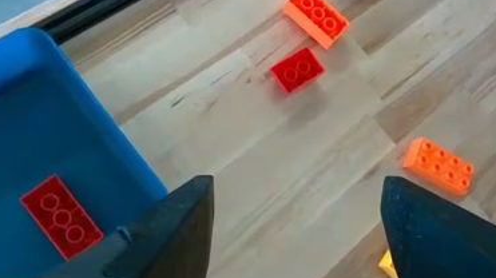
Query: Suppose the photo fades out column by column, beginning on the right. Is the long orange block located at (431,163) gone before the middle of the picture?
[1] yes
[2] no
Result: [1]
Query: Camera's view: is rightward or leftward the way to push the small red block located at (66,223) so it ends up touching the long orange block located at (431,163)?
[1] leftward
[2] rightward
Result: [2]
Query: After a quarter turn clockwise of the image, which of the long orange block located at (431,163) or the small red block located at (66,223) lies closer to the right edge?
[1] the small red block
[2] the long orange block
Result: [2]
